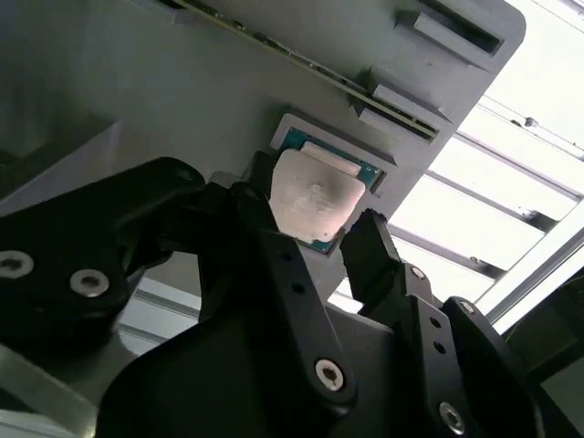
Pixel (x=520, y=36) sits fourteen centimetres from the camera.
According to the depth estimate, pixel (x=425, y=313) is nine centimetres from the camera.
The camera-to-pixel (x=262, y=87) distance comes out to sixteen centimetres.
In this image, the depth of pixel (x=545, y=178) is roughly eighteen centimetres.
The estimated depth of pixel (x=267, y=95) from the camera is sixteen centimetres.
